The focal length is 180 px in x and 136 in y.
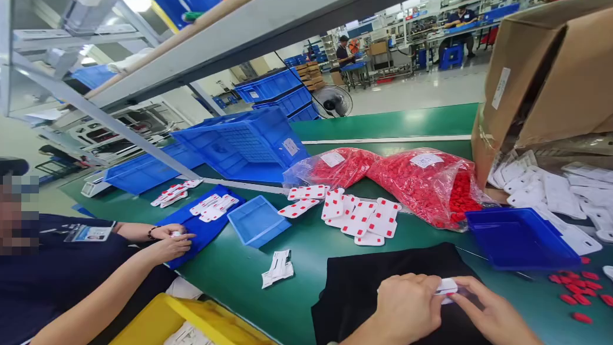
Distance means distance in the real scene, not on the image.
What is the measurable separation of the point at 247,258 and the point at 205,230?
27.8cm

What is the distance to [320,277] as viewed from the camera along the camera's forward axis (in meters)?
0.40

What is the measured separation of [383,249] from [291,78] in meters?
1.75

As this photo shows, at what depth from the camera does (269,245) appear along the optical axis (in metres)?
0.55

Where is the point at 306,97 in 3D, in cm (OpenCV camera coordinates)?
(1.2, -89.8, 172.2)

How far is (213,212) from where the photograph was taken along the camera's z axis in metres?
0.78

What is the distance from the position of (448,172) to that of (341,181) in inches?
13.16

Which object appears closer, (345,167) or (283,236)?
(283,236)

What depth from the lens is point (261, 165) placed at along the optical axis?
1111 mm

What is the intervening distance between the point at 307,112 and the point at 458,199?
163.4cm

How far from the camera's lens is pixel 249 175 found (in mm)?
1094

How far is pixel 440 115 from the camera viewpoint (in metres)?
4.96

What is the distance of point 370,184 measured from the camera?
60.8 centimetres

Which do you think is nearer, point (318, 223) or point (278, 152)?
point (318, 223)

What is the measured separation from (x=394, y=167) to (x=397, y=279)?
14.14 inches

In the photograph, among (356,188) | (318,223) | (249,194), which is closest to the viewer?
(318,223)

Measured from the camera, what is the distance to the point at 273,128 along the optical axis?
643mm

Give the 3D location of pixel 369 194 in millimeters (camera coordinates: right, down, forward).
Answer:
(200, 93, 557)

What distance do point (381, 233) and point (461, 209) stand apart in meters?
0.21

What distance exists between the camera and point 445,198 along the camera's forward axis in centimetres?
34.6

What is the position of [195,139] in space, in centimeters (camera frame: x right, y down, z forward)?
(-48.2, -19.2, 91.4)

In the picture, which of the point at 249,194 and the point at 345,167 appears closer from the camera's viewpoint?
the point at 345,167

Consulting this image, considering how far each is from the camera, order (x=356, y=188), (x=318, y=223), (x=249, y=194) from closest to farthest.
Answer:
(x=318, y=223)
(x=356, y=188)
(x=249, y=194)
